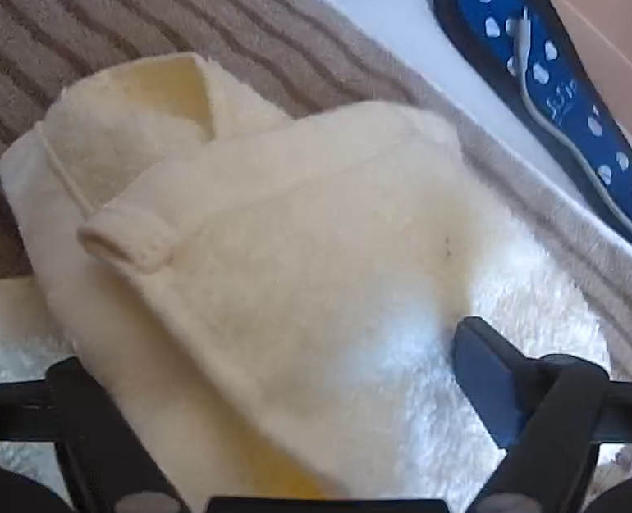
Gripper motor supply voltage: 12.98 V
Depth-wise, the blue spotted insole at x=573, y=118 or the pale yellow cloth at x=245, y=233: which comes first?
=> pale yellow cloth
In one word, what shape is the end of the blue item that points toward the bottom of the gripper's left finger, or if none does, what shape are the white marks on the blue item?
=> Roundish
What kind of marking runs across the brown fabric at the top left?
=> It has darker brown stripes running across it.
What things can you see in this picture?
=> I can see a folded pale yellow cloth, a brown striped fabric, a blue item with white spots, and the black gripper fingers.
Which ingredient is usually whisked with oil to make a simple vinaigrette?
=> Vinegar
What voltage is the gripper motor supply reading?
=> 12.98 V
